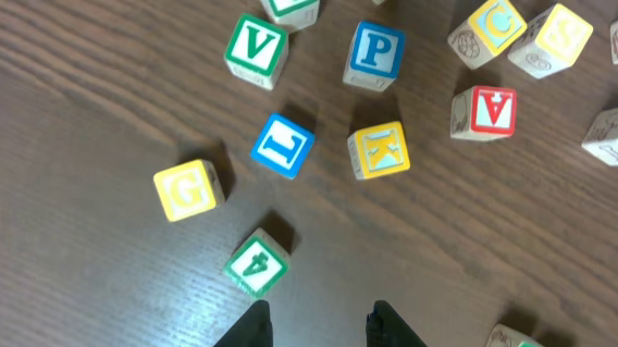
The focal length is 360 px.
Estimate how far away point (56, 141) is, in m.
0.232
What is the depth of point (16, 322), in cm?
23.4
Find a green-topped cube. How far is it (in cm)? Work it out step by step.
Position in the image: (257, 265)
Opposite edges: (238, 284), (278, 244)
Span in pixels = √((278 - 238)² + (284 - 244)²) = 57 px
True span ≈ 3.4 cm
Depth = focal length × true span / span in pixels = 360 × 3.4 / 57 = 21.5 cm
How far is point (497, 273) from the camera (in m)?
0.257
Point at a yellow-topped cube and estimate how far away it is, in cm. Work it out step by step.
Position in the image: (187, 184)
Opposite edges: (181, 164), (197, 213)
Span in pixels = √((197 - 181)² + (213 - 164)²) = 52 px
True span ≈ 3.0 cm
Depth = focal length × true span / span in pixels = 360 × 3.0 / 52 = 20.8 cm
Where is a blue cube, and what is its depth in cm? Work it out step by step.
Position in the image: (284, 143)
Opposite edges: (261, 134), (305, 158)
Span in pixels = √((305 - 261)² + (158 - 134)²) = 50 px
True span ≈ 3.0 cm
Depth = focal length × true span / span in pixels = 360 × 3.0 / 50 = 21.6 cm
